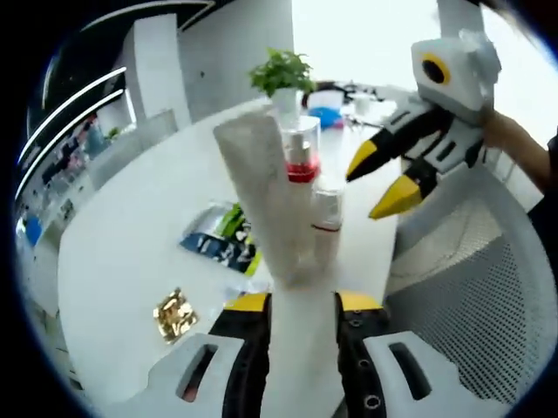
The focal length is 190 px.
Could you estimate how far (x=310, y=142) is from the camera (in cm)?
14.6

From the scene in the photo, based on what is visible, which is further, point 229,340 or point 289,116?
point 289,116

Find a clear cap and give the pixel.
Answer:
(301, 152)

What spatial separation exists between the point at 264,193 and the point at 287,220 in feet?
0.125

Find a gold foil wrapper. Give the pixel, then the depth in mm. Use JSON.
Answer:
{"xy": [174, 313], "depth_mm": 177}

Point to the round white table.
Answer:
(132, 226)

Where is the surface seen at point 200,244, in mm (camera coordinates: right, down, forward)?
(-152, 47, 259)

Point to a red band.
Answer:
(325, 229)

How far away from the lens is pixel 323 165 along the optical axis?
1.330ft

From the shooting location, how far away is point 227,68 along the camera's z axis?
1897 millimetres

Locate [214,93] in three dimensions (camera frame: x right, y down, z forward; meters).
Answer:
(-1.286, -1.890, 2.232)

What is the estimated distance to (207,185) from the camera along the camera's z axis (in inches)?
14.96

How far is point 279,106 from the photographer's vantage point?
32.80 inches

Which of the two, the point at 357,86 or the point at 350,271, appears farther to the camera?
the point at 357,86

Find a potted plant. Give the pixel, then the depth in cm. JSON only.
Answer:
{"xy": [283, 74], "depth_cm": 70.6}

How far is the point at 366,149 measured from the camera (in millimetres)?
162

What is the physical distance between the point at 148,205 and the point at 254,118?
432mm

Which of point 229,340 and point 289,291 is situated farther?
point 289,291

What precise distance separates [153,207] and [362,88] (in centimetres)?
149.2

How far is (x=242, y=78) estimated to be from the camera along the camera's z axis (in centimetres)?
198.8

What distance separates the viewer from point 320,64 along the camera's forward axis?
1602mm

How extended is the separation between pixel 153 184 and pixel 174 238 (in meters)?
0.299

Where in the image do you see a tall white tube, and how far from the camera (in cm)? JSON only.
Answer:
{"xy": [262, 182], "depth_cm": 11.0}
